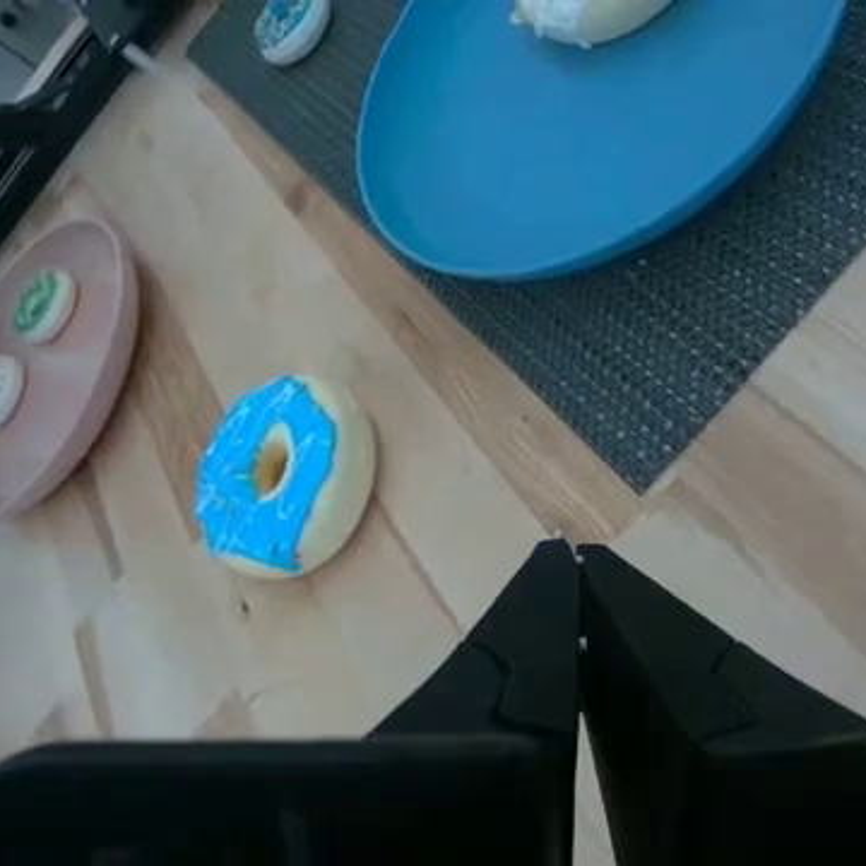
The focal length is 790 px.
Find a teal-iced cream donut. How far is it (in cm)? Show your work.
Pixel: (285, 477)
Edges: (239, 571), (331, 388)
Apparent span = sqrt((331 - 239)**2 + (571 - 388)**2) = 205 px
Physical span ~ 7.8 cm
Distance = focal length * physical span / apparent span = 790 * 7.8 / 205 = 30.1 cm
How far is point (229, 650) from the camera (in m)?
0.321
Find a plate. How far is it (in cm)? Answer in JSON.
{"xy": [547, 147], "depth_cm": 30.7}
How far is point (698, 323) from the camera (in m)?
0.253
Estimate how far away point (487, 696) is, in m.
0.064
